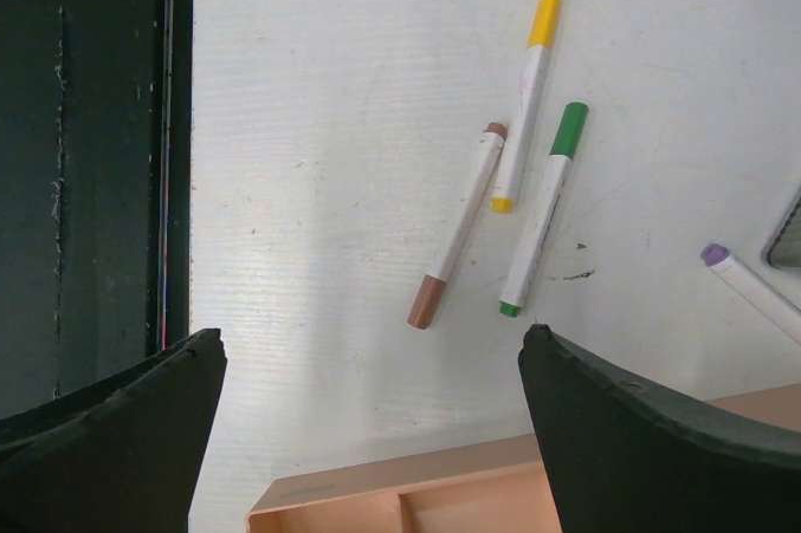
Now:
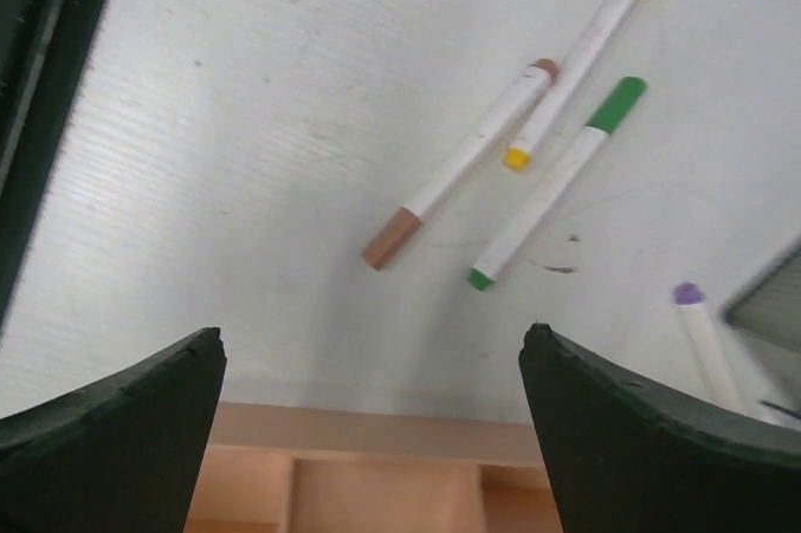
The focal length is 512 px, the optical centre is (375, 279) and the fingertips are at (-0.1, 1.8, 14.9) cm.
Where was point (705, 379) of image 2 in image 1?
[777, 326]
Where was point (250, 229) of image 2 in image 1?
[322, 330]
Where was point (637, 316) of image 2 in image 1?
[672, 290]
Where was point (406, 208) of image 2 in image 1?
[428, 274]
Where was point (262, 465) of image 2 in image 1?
[375, 505]
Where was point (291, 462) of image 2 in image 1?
[398, 498]
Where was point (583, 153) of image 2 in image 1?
[553, 178]
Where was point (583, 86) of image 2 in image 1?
[535, 127]
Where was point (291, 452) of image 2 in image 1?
[397, 489]
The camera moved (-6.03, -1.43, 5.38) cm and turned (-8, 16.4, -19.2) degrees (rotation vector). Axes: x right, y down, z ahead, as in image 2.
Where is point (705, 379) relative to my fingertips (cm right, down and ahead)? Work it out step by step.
In image 1: (777, 326)
Lens distortion: small
With the camera's turn undone = (777, 326) rotated by (8, -16.4, 19.2) degrees = (558, 340)
Parallax in x = 558 - 705 = -147 px
Pixels from centre = 558 - 375 = 183 px
Depth = (focal length · move right - pixels from centre · move ahead) / parallax = (512 · (-6.03) - 183 · 5.38) / (-147) = (-3087.36 - 984.54) / (-147) = -4071.9 / (-147) = 27.7 cm
Right of the camera ≈ 18.0 cm
Down from the camera ≈ 5.5 cm
From the fingertips = (right, down, depth) - fingertips = (18.0, 5.5, 27.7) - (-0.1, 1.8, 14.9) = (18.1, 3.7, 12.8) cm
Is that point where the fingertips would close? no
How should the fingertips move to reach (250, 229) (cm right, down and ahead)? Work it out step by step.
In image 1: (322, 330)
Lens distortion: small
With the camera's turn undone = (322, 330) rotated by (8, -16.4, 19.2) degrees = (165, 213)
Parallax in x = 165 - 250 = -85 px
Pixels from centre = 165 - 375 = -210 px
Depth = (focal length · move right - pixels from centre · move ahead) / parallax = (512 · (-6.03) - (-210) · 5.38) / (-85) = (-3087.36 - (-1129.8)) / (-85) = -1957.56 / (-85) = 23.0 cm
Right of the camera = (x - centre x) · depth / focal length = (250 - 375) · 23.0 / 512 = -5.6 cm
Down from the camera = (y - centre y) · depth / focal length = (229 - 279) · 23.0 / 512 = -2.2 cm
From the fingertips = (right, down, depth) - fingertips = (-5.6, -2.2, 23.0) - (-0.1, 1.8, 14.9) = (-5.5, -4.0, 8.1) cm
Is that point where the fingertips would close? no
